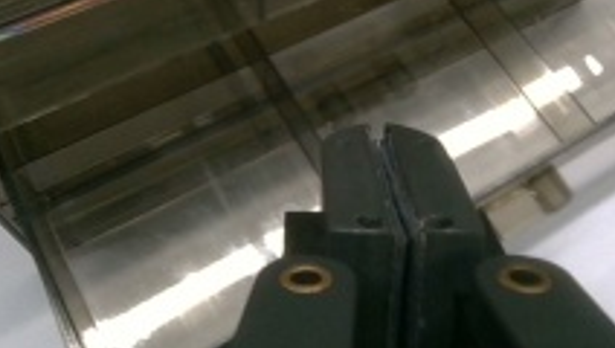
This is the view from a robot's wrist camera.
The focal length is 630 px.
Of the point at <337, 88> and the point at <509, 201>, the one farther from the camera is the point at <337, 88>.
Measured from the camera, the point at <140, 329> is 7.7 in away.
From the lens, the point at <514, 4> is about 9.3 in away.
In this image, the depth of the point at <262, 10> is roughly 6.1 in.
The point at <419, 82> sits 9.4 in from the camera.
The point at <158, 282> lies at roughly 7.9 in from the camera.
